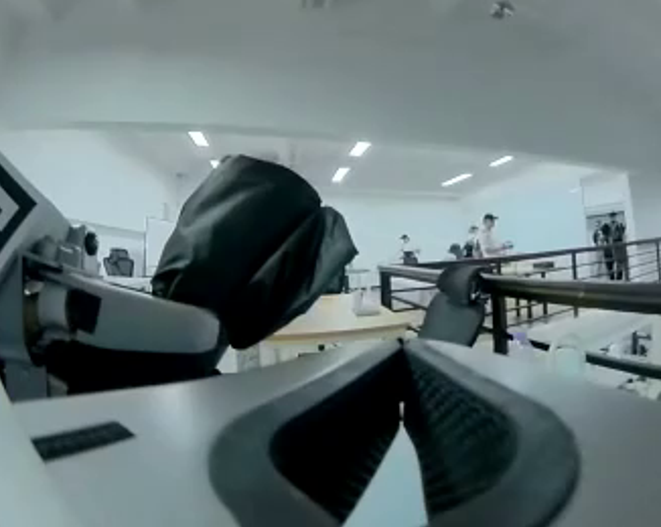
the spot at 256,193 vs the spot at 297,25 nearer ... The spot at 256,193
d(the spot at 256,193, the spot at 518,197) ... 21 feet
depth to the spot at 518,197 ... 17 feet
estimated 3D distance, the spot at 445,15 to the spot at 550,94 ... 6 feet
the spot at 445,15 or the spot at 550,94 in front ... The spot at 445,15
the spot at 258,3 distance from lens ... 8 feet
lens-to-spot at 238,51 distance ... 8 feet
